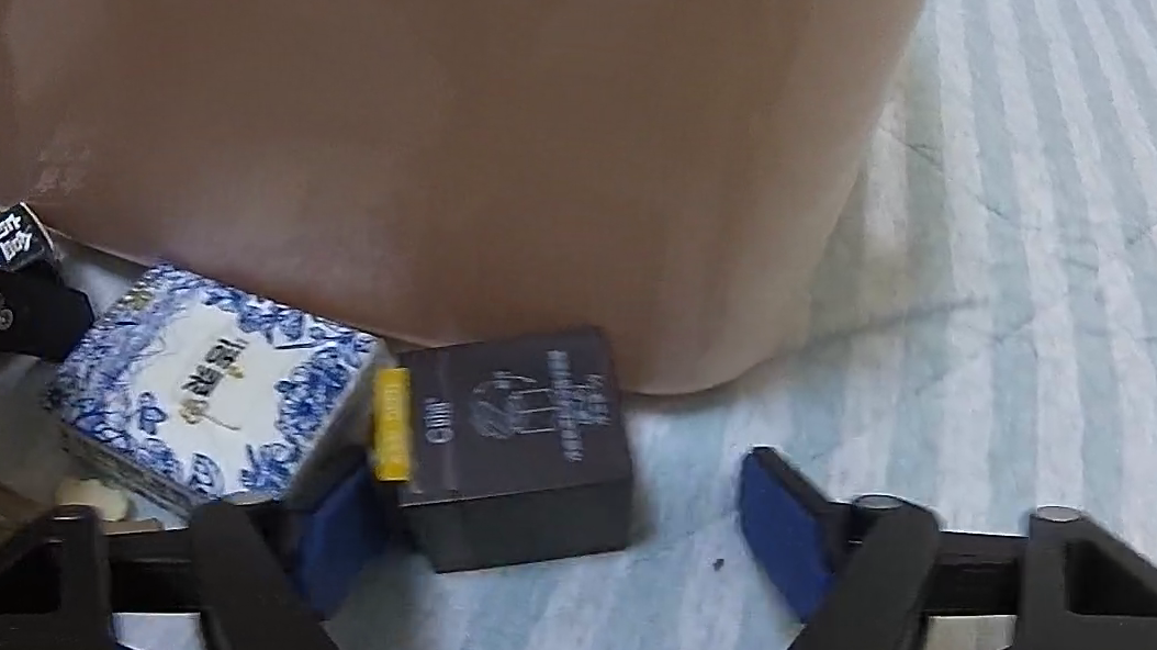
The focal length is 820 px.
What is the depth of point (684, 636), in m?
0.138
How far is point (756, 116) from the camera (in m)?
0.111
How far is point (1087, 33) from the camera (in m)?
0.291
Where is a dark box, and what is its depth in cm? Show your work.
Location: (518, 447)
Opposite edges: (373, 470), (627, 436)
Span in pixels = √((627 − 373)² + (470 − 436)²) = 256 px
Actual span ≈ 4.2 cm
Distance = focal length × actual span / span in pixels = 820 × 4.2 / 256 = 13.5 cm
